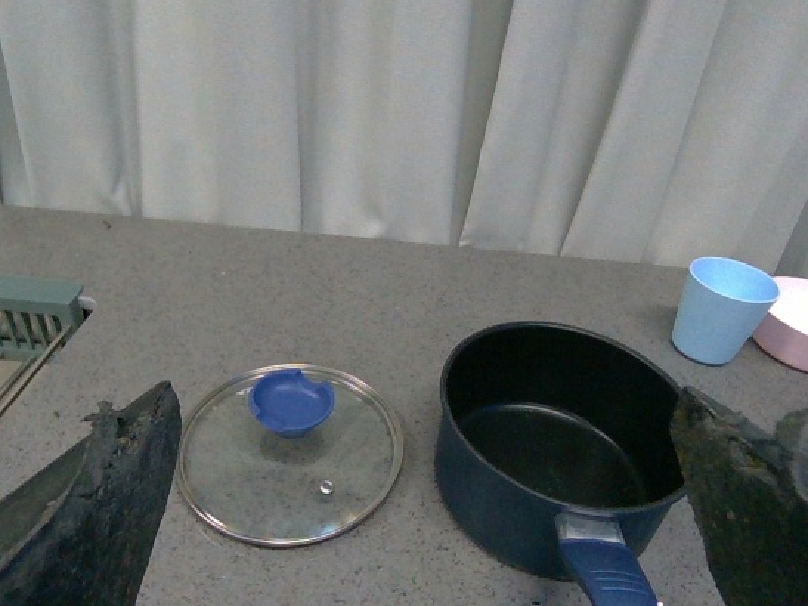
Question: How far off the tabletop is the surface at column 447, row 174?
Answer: About 9.6 centimetres.

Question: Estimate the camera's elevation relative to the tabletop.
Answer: About 34.4 centimetres.

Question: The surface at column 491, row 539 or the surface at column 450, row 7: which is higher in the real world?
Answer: The surface at column 450, row 7.

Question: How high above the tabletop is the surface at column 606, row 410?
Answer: About 3.4 centimetres.

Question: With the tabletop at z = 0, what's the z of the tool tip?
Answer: About 27.4 centimetres.

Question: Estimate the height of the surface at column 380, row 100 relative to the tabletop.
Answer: About 17.1 centimetres.

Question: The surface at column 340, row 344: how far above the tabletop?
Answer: About 0.0 centimetres.

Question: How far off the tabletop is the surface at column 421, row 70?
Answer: About 20.8 centimetres.

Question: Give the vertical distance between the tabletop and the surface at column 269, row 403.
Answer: About 4.9 centimetres.

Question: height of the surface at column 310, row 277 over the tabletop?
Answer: About 0.0 centimetres.

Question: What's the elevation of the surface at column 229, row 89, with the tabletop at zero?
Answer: About 17.2 centimetres.

